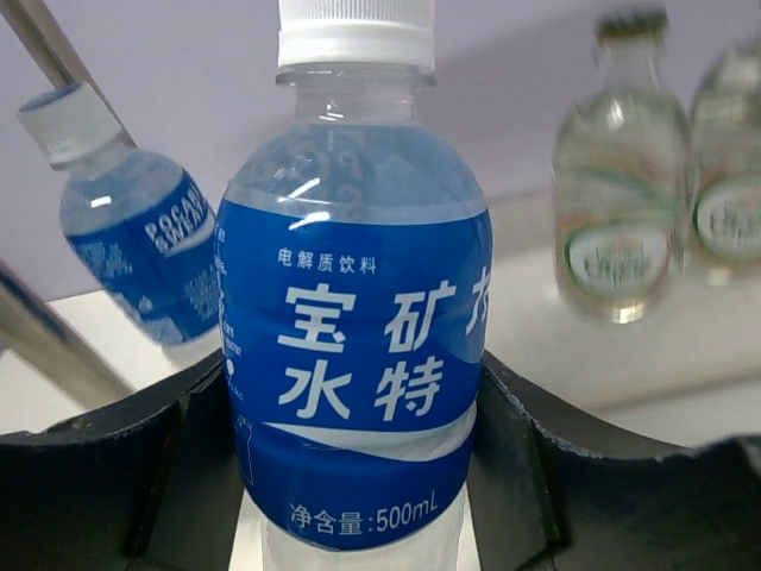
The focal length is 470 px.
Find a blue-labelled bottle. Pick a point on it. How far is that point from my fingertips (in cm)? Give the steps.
Where the fingertips would meet: pixel (360, 343), depth ≈ 14.9 cm
Blue-labelled bottle: pixel (136, 214), depth ≈ 19.5 cm
Forward = object depth - fingertip depth = 19.5 - 14.9 = 4.6 cm
Right of the fingertips ≈ -9.7 cm
Down from the fingertips ≈ -4.9 cm
Straight-line distance = √(forward² + right² + down²) = √(4.6² + (-9.7)² + (-4.9)²) = 11.8 cm
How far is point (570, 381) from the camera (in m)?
0.266
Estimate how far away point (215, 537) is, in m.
0.102
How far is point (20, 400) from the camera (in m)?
0.480
